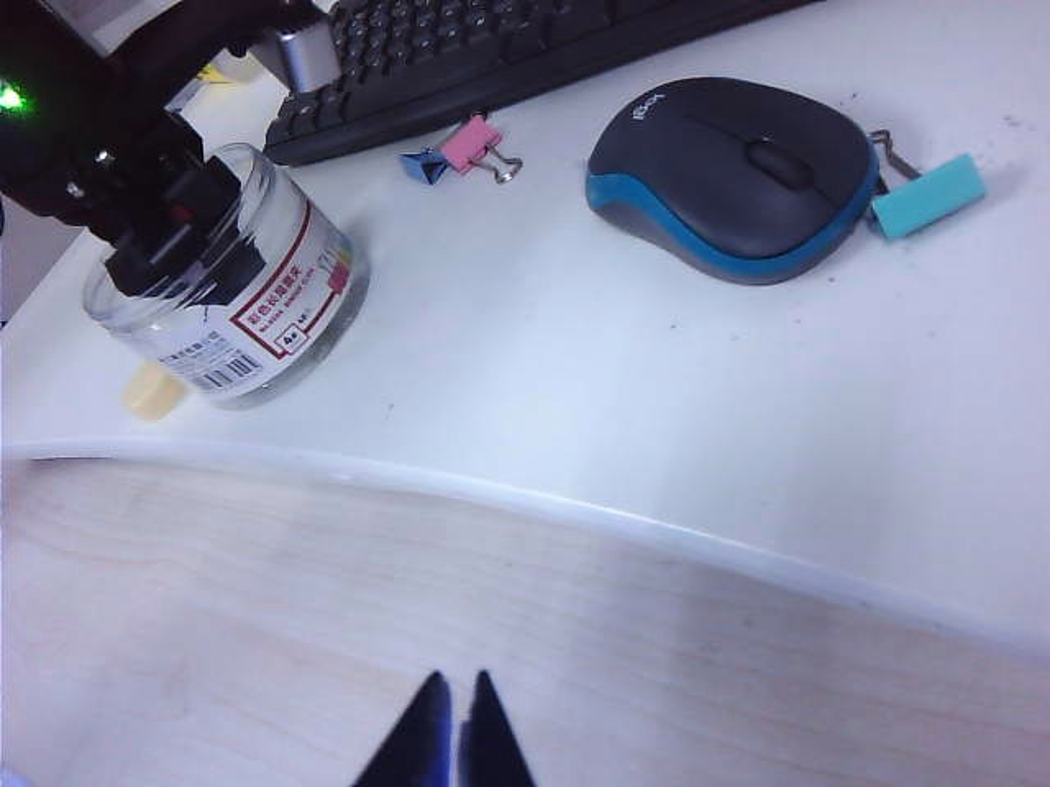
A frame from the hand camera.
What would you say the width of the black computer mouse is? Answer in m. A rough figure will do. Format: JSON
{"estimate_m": 0.06}
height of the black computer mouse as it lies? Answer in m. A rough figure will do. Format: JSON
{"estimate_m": 0.04}
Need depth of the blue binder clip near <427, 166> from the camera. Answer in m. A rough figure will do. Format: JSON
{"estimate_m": 0.36}
